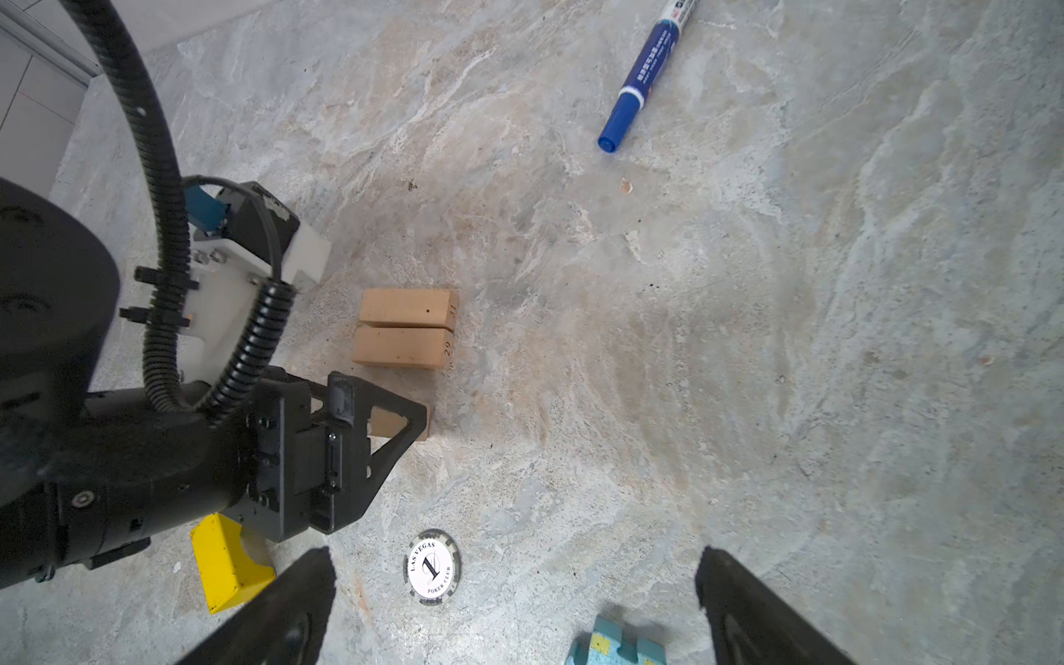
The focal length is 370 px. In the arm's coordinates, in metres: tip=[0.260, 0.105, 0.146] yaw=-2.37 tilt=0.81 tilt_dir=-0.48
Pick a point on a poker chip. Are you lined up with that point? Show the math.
Poker chip: at (434, 562)
Where the gripper would land if lowered straight down: (583, 517)
Offset right in the picture ≈ -0.096 m
Offset up in the picture ≈ -0.025 m
Picture right, in the arm's axes = (cos(yaw), sin(yaw)) = (cos(-2.37), sin(-2.37)) = (-0.717, -0.697)
Picture up, in the arm's axes = (-sin(yaw), cos(yaw)) = (0.697, -0.717)
Move = offset right × picture right + offset up × picture up = -0.096 × (-0.717, -0.697) + (-0.025) × (0.697, -0.717) = (0.051, 0.085) m
New position = tip + move = (0.260, 0.105) + (0.051, 0.085) = (0.311, 0.190) m
Distance to move = √(0.051² + 0.085²) = 0.099 m
Lined up (within 0.02 m)? 0.099 ≥ 0.02, so no
